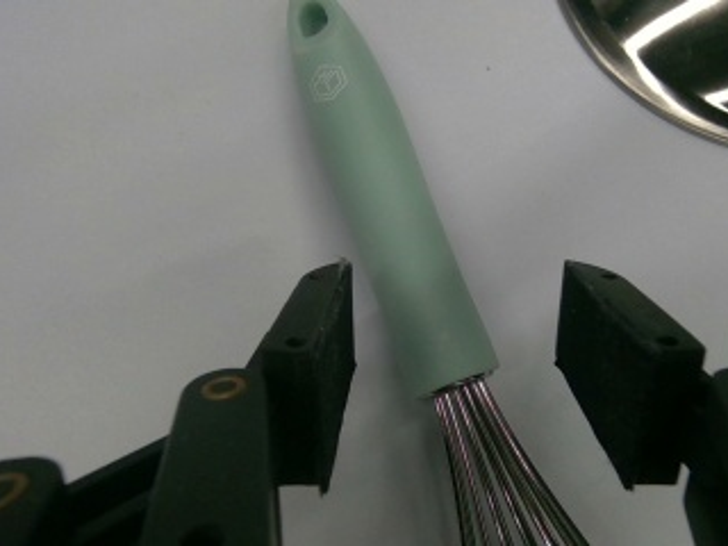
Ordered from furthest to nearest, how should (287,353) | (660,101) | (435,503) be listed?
1. (660,101)
2. (435,503)
3. (287,353)

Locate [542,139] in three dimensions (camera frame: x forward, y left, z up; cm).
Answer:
(14.9, -5.5, 4.1)

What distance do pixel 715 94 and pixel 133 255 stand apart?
184 mm

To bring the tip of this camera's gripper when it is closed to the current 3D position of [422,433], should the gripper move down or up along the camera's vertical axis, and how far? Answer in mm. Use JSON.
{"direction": "down", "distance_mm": 35}

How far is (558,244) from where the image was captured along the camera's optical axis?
14.1 centimetres

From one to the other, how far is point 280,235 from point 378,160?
0.129 ft

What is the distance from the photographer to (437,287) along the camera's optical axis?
11.3cm

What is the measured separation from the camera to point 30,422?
138mm

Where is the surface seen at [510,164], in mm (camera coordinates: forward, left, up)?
(147, -45, 33)

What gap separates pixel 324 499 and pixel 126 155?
11.5 cm

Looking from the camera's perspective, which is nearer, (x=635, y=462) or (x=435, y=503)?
(x=635, y=462)

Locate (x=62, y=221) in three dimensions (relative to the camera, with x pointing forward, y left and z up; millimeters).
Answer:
(150, 87, 15)

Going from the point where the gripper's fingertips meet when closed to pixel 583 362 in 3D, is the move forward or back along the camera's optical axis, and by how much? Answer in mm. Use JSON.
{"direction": "back", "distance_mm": 27}

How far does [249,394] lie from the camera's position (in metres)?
0.07

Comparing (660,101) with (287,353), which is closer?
(287,353)

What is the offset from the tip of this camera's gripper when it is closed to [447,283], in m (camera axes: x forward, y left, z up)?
(0.001, 0.000, 0.005)

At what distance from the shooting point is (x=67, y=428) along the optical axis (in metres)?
0.14

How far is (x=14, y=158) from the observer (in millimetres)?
156

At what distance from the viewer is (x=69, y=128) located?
15.7 centimetres

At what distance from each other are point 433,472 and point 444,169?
86mm

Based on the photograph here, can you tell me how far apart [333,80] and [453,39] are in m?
0.05

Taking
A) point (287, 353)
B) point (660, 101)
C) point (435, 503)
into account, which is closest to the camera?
point (287, 353)

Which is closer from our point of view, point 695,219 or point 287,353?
point 287,353

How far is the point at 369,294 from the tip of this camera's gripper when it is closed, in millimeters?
33

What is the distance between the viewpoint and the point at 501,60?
0.15m

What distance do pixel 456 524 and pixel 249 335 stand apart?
75 millimetres

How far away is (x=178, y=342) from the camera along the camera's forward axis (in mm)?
140
